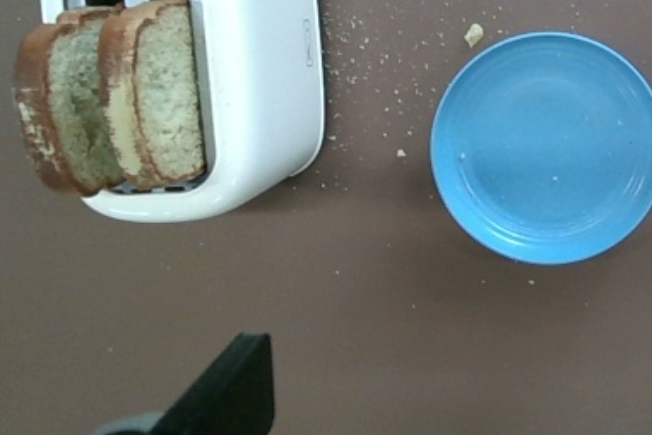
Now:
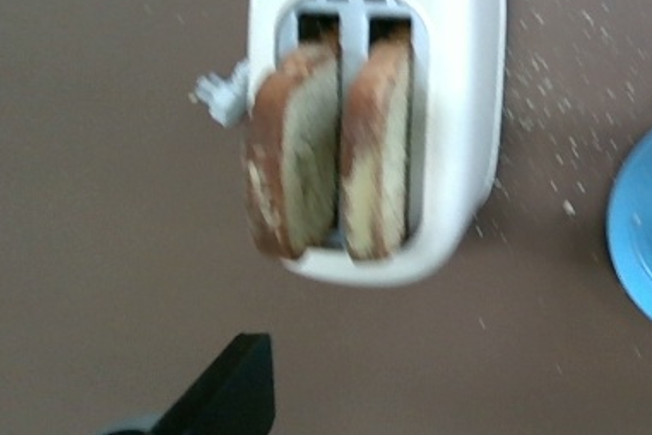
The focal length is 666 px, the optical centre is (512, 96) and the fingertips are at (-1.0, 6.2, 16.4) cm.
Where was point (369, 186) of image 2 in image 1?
[127, 110]
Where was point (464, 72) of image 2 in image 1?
[240, 16]
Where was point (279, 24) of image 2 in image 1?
out of view
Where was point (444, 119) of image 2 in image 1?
[223, 59]
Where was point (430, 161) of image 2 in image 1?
[215, 99]
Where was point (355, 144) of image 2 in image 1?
[109, 75]
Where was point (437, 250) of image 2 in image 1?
[234, 181]
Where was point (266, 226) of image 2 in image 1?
[43, 159]
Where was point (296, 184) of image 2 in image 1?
[74, 121]
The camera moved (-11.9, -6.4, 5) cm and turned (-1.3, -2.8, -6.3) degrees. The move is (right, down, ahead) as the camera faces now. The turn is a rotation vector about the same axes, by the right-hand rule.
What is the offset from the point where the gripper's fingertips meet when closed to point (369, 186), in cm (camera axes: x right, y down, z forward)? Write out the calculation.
Match in image 1: (127, 110)
Lens distortion: small
With the camera's turn undone = (127, 110) rotated by (1.3, 2.8, 6.3) degrees = (171, 55)
Shift in x = 171 − 369 = -198 px
Pixels from centre = 171 − 512 = -341 px
Depth = (focal length × move right − pixels from centre × move ahead) ÷ shift = (666 × (-11.9) − (-341) × 5) ÷ (-198) = (-7925.4 − (-1705)) ÷ (-198) = -6220.4 ÷ (-198) = 31.4 cm
Right of the camera = (x − centre x) × depth ÷ focal length = (369 − 512) × 31.4 ÷ 666 = -6.7 cm
Down from the camera = (y − centre y) × depth ÷ focal length = (186 − 96) × 31.4 ÷ 666 = 4.2 cm
From the fingertips = (right, down, depth) − fingertips = (-6.7, 4.2, 31.4) − (-1.0, 6.2, 16.4) = (-5.7, -2.0, 15.0) cm
If I closed now, would that point be between the fingertips? no
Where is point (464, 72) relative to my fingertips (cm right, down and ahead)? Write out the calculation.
Match in image 1: (240, 16)
Lens distortion: small
With the camera's turn undone = (240, 16) rotated by (1.3, 2.8, 6.3) degrees = (287, -25)
Shift in x = 287 − 464 = -177 px
Pixels from centre = 287 − 512 = -225 px
Depth = (focal length × move right − pixels from centre × move ahead) ÷ shift = (666 × (-11.9) − (-225) × 5) ÷ (-177) = (-7925.4 − (-1125)) ÷ (-177) = -6800.4 ÷ (-177) = 38.4 cm
Right of the camera = (x − centre x) × depth ÷ focal length = (464 − 512) × 38.4 ÷ 666 = -2.8 cm
Down from the camera = (y − centre y) × depth ÷ focal length = (72 − 96) × 38.4 ÷ 666 = -1.4 cm
From the fingertips = (right, down, depth) − fingertips = (-2.8, -1.4, 38.4) − (-1.0, 6.2, 16.4) = (-1.8, -7.6, 22.0) cm
If I closed now, would that point be between the fingertips? no
